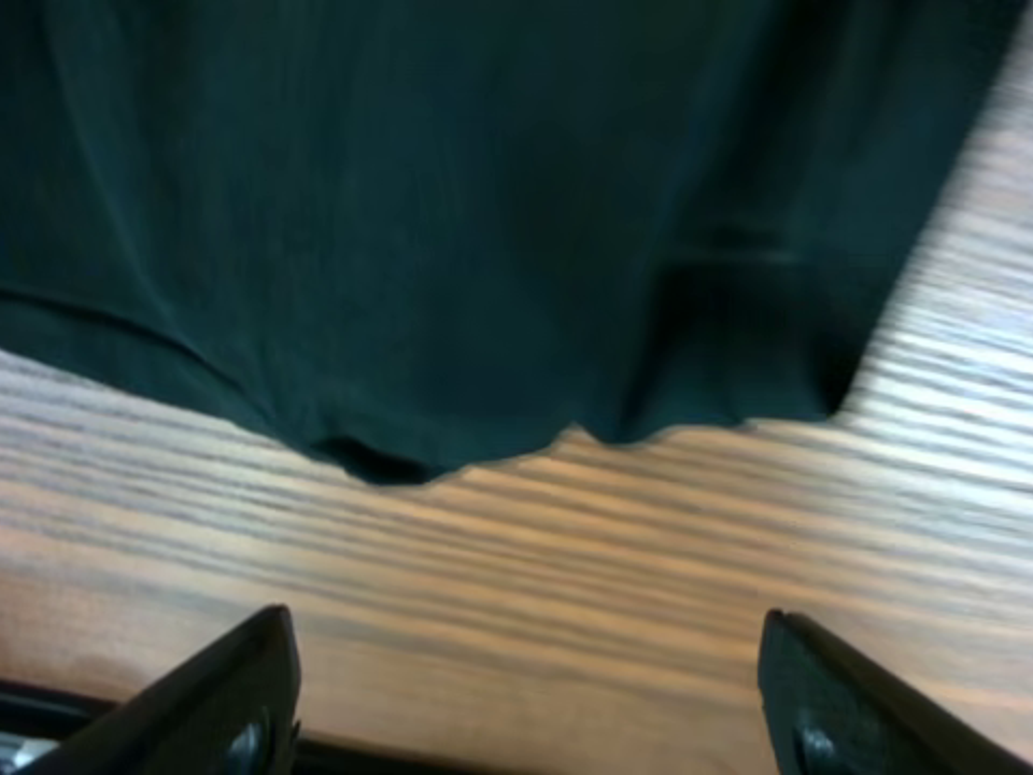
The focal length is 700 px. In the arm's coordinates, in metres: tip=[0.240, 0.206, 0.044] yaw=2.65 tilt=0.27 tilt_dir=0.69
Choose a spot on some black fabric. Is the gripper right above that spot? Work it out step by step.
Black fabric: at (425, 302)
Spot straight below the gripper: (569, 419)
Gap right in the picture ~ -0.025 m
Gap up in the picture ~ 0.023 m
Picture right, in the arm's axes = (cos(yaw), sin(yaw)) = (cos(2.65), sin(2.65)) = (-0.882, 0.472)
Picture up, in the arm's axes = (-sin(yaw), cos(yaw)) = (-0.472, -0.882)
Move = gap right * picture right + gap up * picture up = -0.025 * (-0.882, 0.472) + 0.023 * (-0.472, -0.882) = (0.011, -0.032) m
Target = tip + move = (0.240, 0.206) + (0.011, -0.032) = (0.251, 0.174) m
Distance to move = sqrt(0.011**2 + (-0.032)**2) = 0.034 m
Lined up (within 0.02 m)? 0.034 >= 0.02, so no
